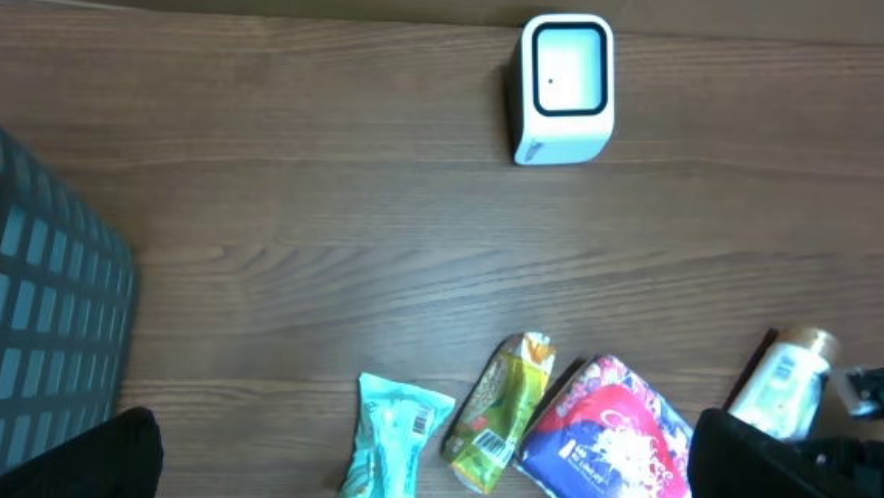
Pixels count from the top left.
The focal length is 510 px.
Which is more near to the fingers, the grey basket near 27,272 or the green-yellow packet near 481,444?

That's the grey basket.

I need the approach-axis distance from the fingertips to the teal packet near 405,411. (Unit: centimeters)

25.9 cm in the pointing direction.

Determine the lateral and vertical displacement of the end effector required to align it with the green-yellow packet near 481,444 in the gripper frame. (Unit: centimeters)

You'd move 5.1 cm right and 24.0 cm down.

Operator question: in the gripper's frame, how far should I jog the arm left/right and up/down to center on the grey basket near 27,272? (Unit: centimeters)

In the tool frame, pointing the fingers straight at the grey basket near 27,272 calls for a shift of 21.5 cm left and 5.5 cm down.

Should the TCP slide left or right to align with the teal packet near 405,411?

From what I can see, left.

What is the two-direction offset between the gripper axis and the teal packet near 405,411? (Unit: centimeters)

The gripper should go 1.1 cm left and 23.5 cm down.

